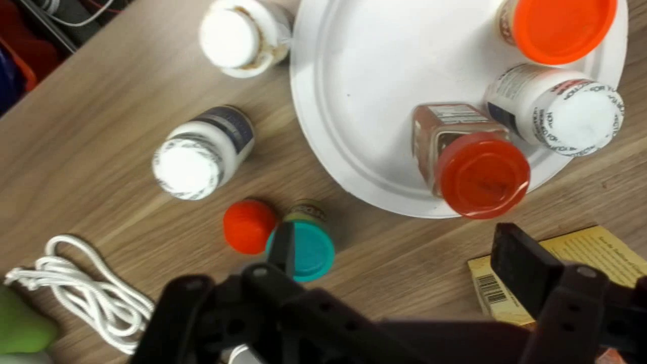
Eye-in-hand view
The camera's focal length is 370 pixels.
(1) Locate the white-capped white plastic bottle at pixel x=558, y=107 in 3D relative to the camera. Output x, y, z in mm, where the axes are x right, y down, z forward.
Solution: 121, -39, 192
